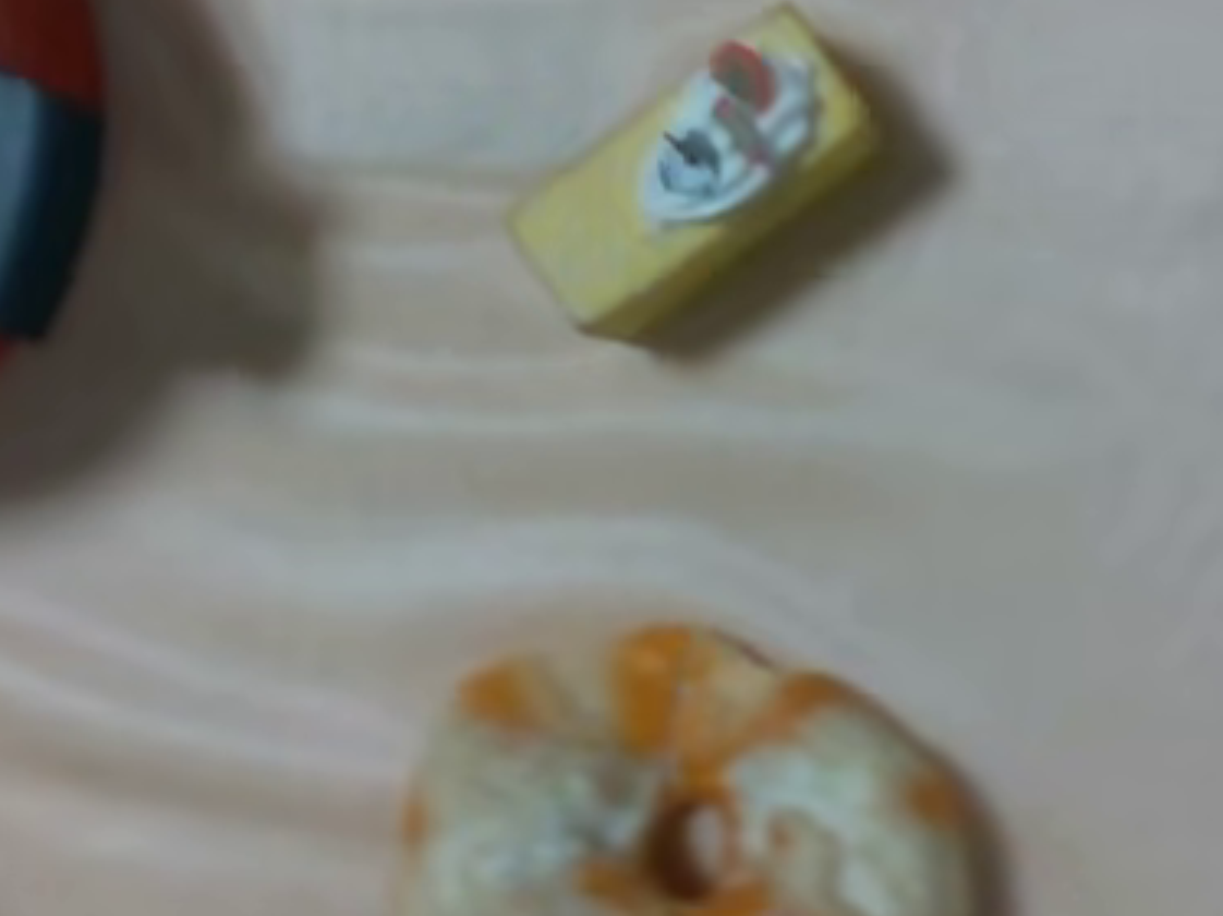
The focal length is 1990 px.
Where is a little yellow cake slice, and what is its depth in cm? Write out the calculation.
Position in the image: (770, 122)
Edge pixels: (550, 290), (840, 71)
Apparent size = sqrt((840 - 550)^2 + (290 - 71)^2) = 363 px
Physical size: about 6.3 cm
Depth = focal length * physical size / apparent size = 1990 * 6.3 / 363 = 34.5 cm
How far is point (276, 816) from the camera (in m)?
0.400
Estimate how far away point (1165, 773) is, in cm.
36.3
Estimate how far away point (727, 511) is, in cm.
37.9
